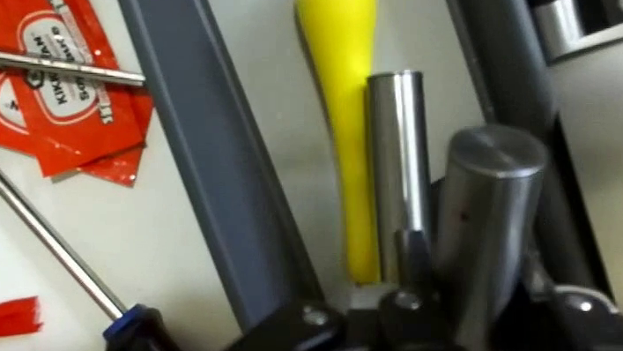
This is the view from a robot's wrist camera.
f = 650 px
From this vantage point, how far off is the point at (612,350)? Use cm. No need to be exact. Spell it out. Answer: ten centimetres
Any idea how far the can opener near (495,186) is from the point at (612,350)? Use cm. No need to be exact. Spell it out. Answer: three centimetres
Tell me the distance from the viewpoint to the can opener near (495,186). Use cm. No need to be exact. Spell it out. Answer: twelve centimetres
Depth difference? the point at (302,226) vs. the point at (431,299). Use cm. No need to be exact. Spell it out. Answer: twelve centimetres
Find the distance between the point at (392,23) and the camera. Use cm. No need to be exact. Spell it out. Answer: twenty-four centimetres
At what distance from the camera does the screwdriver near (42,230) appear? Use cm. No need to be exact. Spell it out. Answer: twenty-seven centimetres
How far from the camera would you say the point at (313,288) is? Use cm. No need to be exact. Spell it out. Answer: twenty-five centimetres
